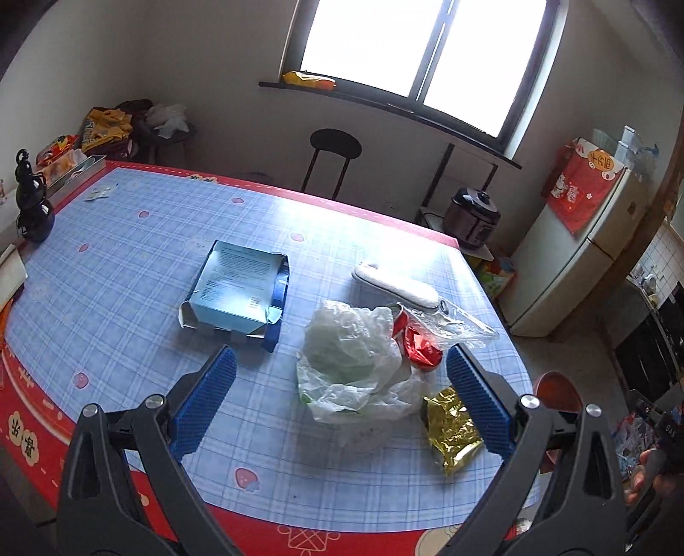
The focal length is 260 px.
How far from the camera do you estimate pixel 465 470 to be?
25.0cm

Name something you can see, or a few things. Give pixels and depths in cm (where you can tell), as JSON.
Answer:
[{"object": "crushed red drink can", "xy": [417, 341], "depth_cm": 31.8}, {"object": "table", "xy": [128, 273], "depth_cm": 33.7}, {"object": "black gourd-shaped ornament", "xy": [31, 198]}, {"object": "white oblong packet", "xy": [396, 289], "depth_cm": 40.9}, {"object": "clear plastic sleeve", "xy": [452, 320]}, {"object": "flattened light-blue cardboard box", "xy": [236, 295], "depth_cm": 34.7}]

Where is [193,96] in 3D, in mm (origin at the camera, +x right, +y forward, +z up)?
(-772, 972, 921)

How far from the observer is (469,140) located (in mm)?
1222

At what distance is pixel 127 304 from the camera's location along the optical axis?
0.986 feet

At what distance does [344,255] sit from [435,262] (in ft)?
0.704

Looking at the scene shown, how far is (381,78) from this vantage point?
112.7cm

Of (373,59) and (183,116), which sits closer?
(183,116)

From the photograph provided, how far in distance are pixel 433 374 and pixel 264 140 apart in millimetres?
1318

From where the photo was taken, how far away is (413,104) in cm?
120.8

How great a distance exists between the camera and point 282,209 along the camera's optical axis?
57.1 cm

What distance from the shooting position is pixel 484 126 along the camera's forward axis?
130.9 centimetres

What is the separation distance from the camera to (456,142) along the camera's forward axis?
124.3cm

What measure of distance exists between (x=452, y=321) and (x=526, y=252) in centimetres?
157.9

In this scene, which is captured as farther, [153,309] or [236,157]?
[236,157]

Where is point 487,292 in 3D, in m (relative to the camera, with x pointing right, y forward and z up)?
(0.957, 1.557, -0.120)

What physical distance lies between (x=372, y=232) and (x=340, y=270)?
16.0 centimetres

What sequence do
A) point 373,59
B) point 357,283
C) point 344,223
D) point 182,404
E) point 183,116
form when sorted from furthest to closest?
point 373,59 > point 183,116 > point 344,223 > point 357,283 > point 182,404
